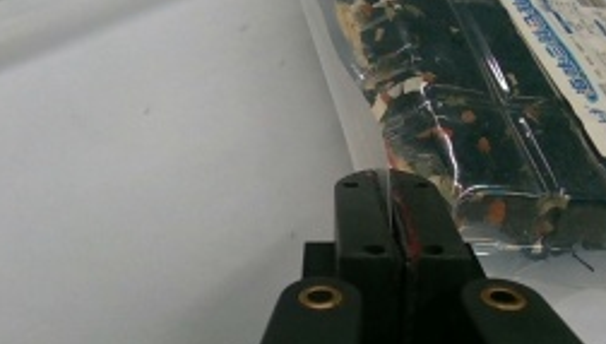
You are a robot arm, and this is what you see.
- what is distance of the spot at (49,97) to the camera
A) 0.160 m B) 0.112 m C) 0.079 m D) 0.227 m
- A) 0.160 m
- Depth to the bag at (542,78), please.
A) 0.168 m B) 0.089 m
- A) 0.168 m
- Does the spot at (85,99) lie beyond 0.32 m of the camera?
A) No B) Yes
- A) No
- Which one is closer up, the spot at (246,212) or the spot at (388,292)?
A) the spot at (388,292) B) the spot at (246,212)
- A) the spot at (388,292)
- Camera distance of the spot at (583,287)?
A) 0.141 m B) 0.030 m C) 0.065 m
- A) 0.141 m
